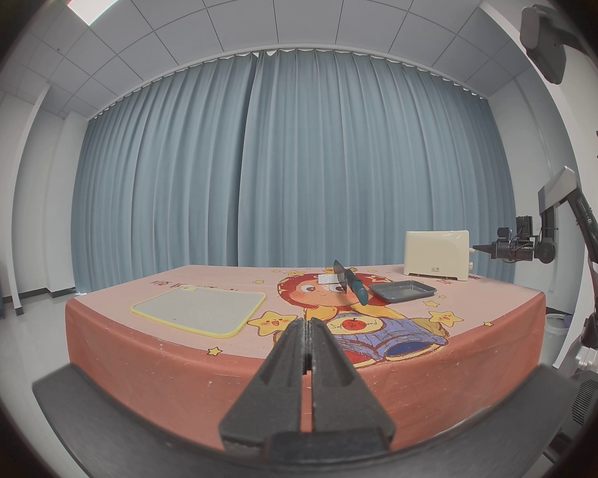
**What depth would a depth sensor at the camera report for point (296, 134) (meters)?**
approximately 1.18 metres

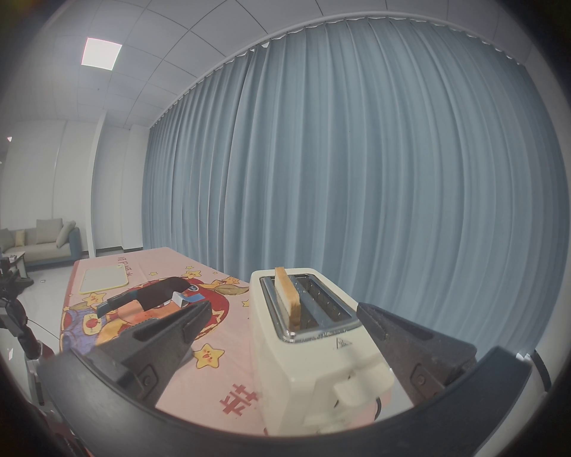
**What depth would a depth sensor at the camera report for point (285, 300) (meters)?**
approximately 0.17 metres

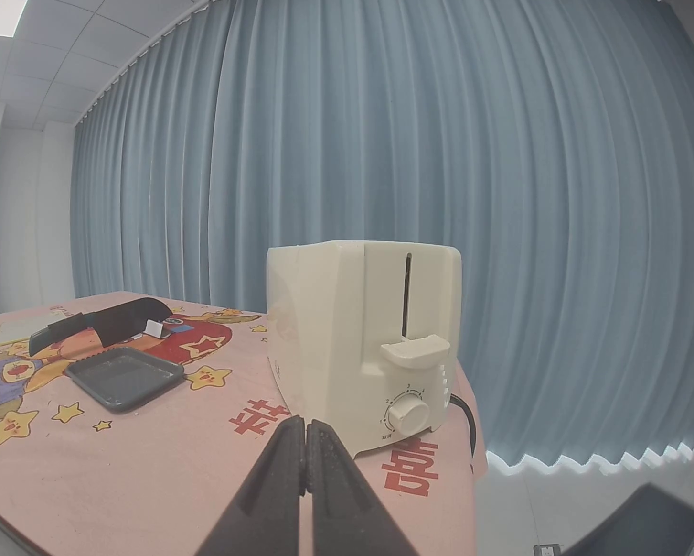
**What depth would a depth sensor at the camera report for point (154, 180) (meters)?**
approximately 1.34 metres

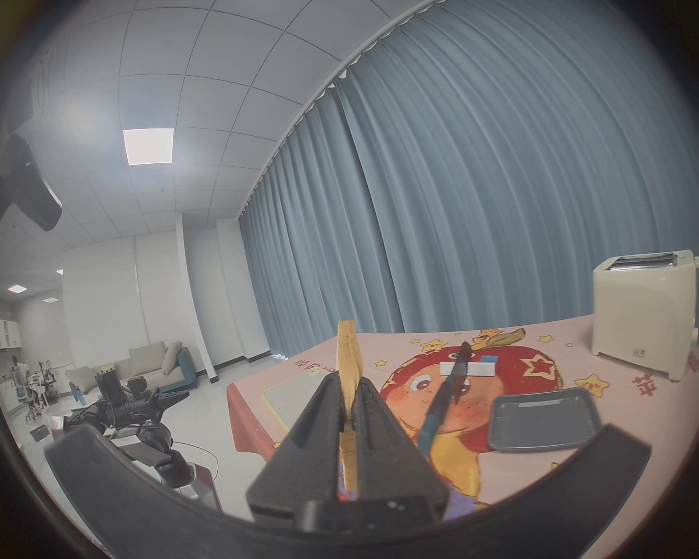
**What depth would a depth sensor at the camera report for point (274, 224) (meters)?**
approximately 2.37 metres

